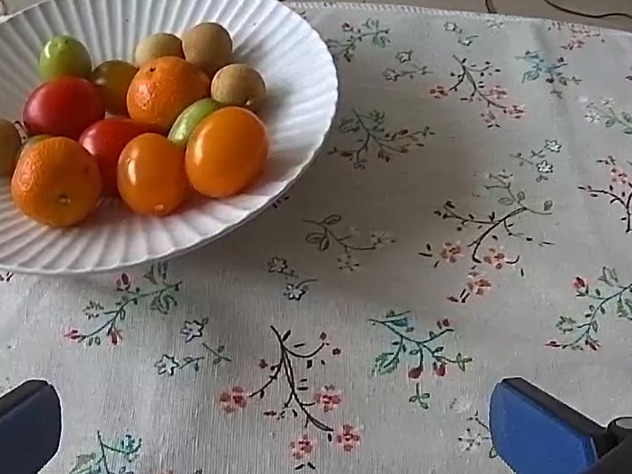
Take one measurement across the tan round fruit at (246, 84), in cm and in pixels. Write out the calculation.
True size ≈ 2.4 cm
Opposite edges: (212, 83), (265, 86)
Apparent size = √((265 - 212)² + (86 - 83)²) = 53 px
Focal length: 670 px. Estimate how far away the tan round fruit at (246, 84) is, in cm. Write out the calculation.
Depth = focal length × true size / apparent size = 670 × 2.4 / 53 = 30.3 cm
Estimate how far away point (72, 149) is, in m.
0.25
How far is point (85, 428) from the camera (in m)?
0.23
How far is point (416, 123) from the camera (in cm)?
34.0
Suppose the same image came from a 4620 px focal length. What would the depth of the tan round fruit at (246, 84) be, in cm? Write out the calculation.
Depth = focal length × true size / apparent size = 4620 × 2.4 / 53 = 209.2 cm
